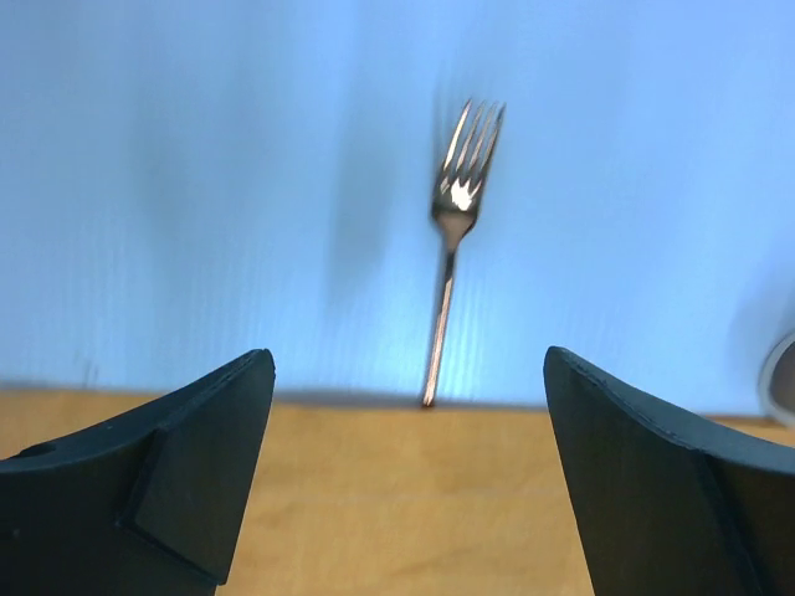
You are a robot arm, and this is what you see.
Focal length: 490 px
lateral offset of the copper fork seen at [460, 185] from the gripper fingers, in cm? right by 2.3 cm
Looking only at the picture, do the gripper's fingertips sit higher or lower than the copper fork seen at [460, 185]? lower
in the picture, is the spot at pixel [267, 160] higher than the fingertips yes
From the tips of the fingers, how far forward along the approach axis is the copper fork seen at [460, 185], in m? 0.096 m
